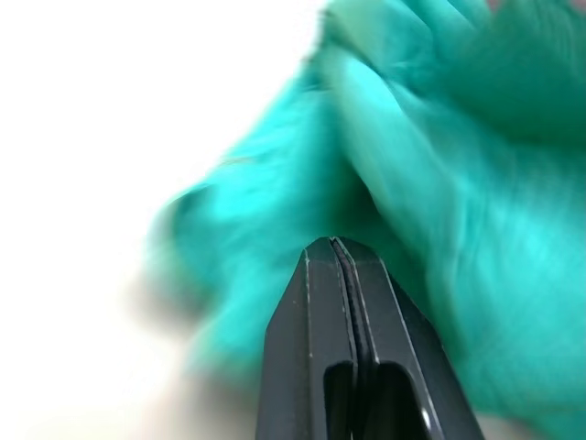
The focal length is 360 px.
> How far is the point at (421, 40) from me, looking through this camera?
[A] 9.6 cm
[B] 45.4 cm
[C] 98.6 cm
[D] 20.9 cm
[A]
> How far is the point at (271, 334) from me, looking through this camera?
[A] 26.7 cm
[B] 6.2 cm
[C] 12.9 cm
[B]
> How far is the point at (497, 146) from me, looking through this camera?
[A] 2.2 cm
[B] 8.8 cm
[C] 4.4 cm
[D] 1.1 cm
[B]
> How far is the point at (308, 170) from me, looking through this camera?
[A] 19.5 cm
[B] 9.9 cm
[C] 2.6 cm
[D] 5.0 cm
[B]
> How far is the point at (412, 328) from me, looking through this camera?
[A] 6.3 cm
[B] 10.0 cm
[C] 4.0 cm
[A]
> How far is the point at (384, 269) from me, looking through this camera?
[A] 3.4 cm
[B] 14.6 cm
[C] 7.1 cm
[C]
